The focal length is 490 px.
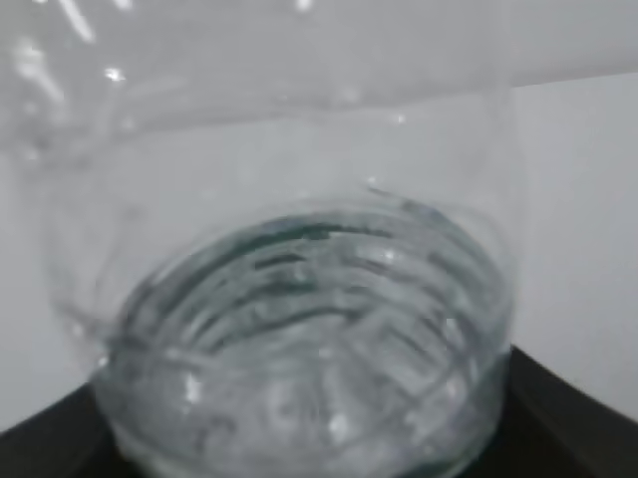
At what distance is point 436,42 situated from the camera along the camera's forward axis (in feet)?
1.059

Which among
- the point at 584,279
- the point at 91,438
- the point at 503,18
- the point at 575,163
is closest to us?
the point at 91,438

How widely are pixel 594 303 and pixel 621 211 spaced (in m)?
0.057

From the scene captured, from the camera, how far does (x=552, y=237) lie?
202 millimetres

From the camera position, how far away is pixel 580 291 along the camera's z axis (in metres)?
0.177

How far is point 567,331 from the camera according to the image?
16.5 cm

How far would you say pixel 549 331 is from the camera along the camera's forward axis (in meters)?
0.166

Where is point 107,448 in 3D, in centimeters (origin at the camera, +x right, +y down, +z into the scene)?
(-2.9, 3.0, 6.6)

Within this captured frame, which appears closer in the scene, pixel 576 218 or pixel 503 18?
pixel 576 218

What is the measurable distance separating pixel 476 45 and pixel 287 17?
124mm

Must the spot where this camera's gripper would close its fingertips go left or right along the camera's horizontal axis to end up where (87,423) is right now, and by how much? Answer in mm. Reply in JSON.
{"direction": "left", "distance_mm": 33}

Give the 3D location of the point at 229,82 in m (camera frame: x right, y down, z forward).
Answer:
(-0.062, -0.094, 0.333)

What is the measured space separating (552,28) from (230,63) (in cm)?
20.8

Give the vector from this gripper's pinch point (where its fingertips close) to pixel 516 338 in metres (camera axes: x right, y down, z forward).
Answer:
(0.067, 0.014, 0.045)

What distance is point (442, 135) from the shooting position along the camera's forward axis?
0.285m

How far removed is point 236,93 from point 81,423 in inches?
11.28

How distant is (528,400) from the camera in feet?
0.250

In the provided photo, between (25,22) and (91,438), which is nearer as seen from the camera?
(91,438)

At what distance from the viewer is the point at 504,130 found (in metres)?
0.280

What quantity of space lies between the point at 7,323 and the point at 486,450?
0.219 metres

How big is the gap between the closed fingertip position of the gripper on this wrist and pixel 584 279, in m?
0.115

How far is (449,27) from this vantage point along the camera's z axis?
317 millimetres

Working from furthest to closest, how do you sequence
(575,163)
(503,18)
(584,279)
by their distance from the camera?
(503,18) > (575,163) > (584,279)

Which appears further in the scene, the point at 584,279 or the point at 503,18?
the point at 503,18

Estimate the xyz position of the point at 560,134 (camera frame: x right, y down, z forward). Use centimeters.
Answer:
(12.9, -4.6, 26.4)

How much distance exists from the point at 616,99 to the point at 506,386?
0.264 m

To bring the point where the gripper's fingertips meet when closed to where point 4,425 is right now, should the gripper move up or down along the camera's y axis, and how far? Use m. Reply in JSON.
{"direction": "down", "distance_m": 0.048}
